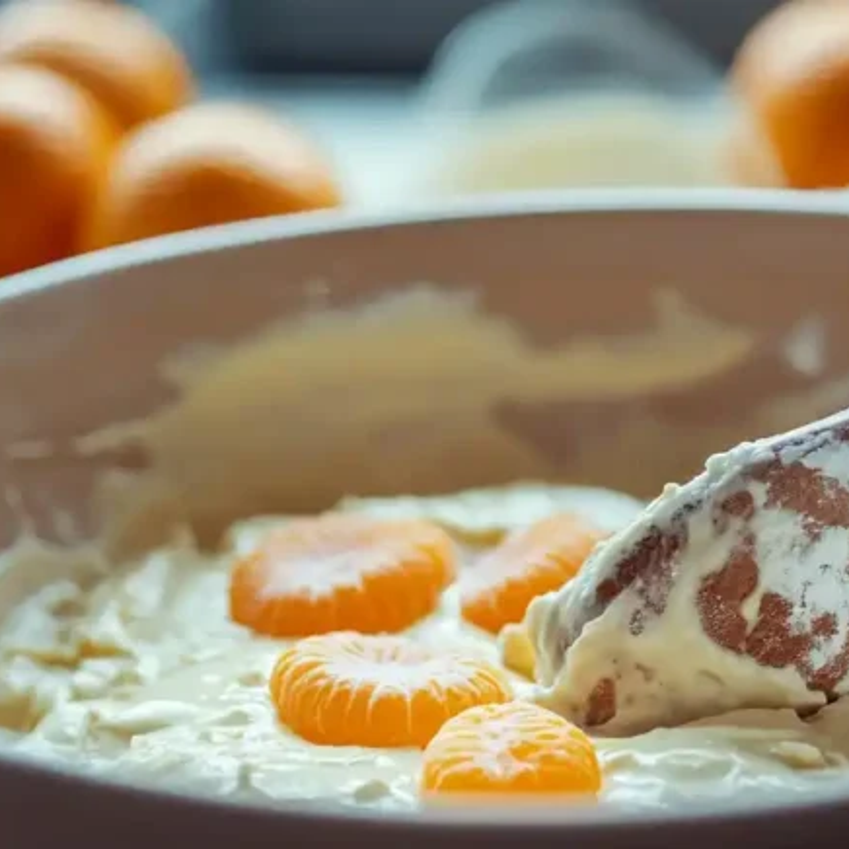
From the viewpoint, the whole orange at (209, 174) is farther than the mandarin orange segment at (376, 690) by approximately 17.8 centimeters.
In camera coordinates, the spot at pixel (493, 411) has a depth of 58.9 centimeters.
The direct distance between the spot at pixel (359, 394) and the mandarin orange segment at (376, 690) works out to 10.2 centimeters.
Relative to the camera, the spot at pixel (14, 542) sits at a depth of 55.7 centimeters.
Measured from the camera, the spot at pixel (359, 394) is 58.3 centimeters away.
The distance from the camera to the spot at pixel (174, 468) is 57.5 centimeters.
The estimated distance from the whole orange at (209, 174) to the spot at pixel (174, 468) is 12.0 centimeters.
